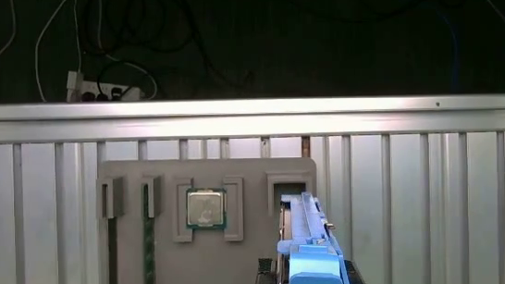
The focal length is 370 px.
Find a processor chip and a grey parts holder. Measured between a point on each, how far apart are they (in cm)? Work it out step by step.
Processor chip: pixel (204, 209), depth ≈ 33.7 cm
Grey parts holder: pixel (252, 258), depth ≈ 34.8 cm
Difference in the image plane ≈ 6.5 cm
Depth difference = 34.8 − 33.7 = 1.1 cm
Total distance = √(difference in the image plane² + depth difference²) = √(6.5² + 1.1²) = 6.6 cm
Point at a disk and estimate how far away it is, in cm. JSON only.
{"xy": [306, 229], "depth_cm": 16.8}
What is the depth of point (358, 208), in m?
0.362
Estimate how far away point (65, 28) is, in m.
1.177
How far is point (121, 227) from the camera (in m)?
0.342
